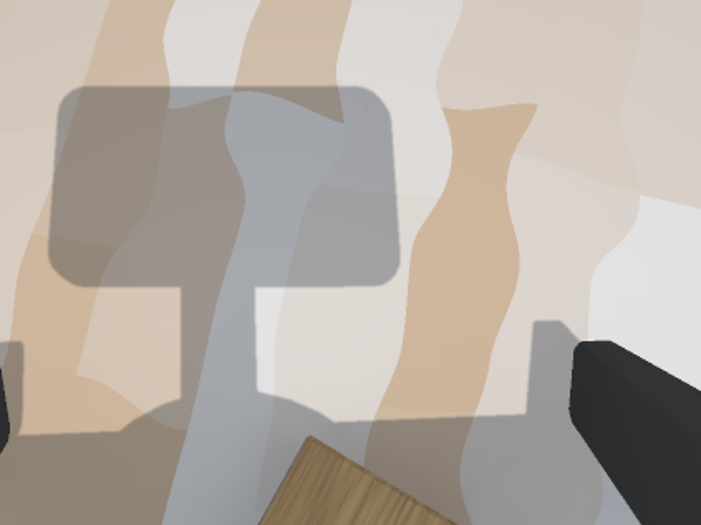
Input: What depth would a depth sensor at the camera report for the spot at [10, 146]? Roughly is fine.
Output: 15 centimeters.
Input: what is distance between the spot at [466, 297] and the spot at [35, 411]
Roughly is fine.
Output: 9 centimeters.
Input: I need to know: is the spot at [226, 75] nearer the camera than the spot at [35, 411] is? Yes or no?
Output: No.
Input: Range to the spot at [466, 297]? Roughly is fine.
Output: 15 centimeters.
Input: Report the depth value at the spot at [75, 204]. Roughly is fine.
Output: 15 centimeters.
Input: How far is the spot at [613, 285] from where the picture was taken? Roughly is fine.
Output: 15 centimeters.
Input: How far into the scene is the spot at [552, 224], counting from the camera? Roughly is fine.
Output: 16 centimeters.
